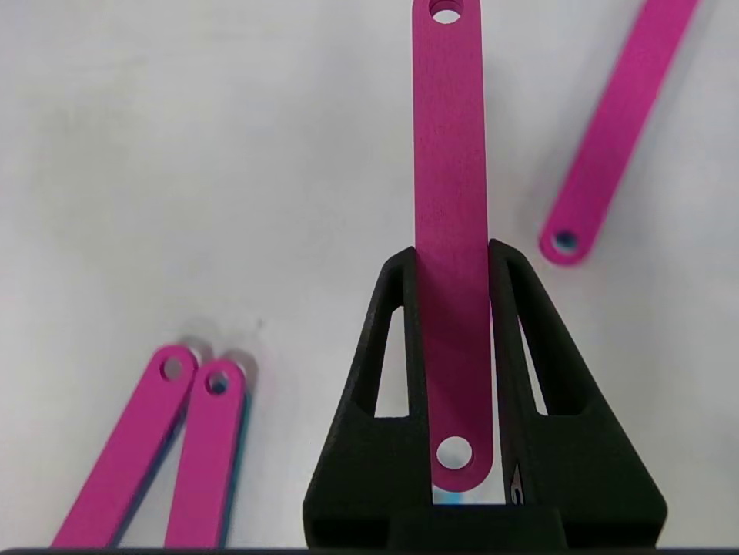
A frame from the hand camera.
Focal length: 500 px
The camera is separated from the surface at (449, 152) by 13.2cm.
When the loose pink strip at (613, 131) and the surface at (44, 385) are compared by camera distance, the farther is the surface at (44, 385).
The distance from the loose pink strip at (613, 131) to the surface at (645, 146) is 2.1cm.
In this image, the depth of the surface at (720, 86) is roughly 18.6cm.
